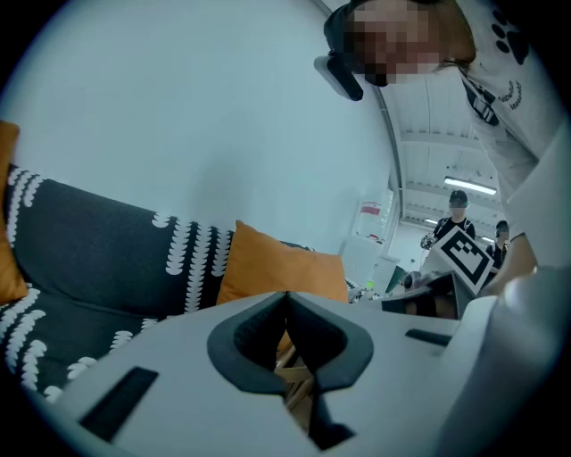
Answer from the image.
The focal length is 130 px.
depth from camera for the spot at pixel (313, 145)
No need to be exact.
75 cm
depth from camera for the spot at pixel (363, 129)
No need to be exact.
114 cm
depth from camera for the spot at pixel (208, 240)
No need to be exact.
42 cm
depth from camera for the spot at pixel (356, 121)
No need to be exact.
102 cm
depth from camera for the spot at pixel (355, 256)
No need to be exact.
121 cm
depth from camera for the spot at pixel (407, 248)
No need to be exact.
511 cm
